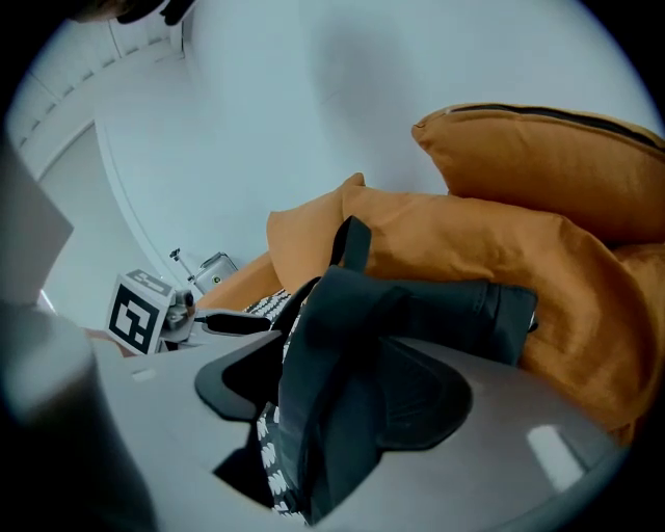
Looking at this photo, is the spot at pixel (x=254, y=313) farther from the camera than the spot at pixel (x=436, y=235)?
yes
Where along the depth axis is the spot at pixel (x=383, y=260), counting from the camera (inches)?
about 6.9 inches
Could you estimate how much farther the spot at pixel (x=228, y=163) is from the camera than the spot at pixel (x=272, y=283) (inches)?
about 11.6 inches
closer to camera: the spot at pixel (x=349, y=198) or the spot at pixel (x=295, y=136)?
the spot at pixel (x=349, y=198)
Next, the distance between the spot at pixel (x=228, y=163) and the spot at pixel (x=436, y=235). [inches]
about 60.2 inches
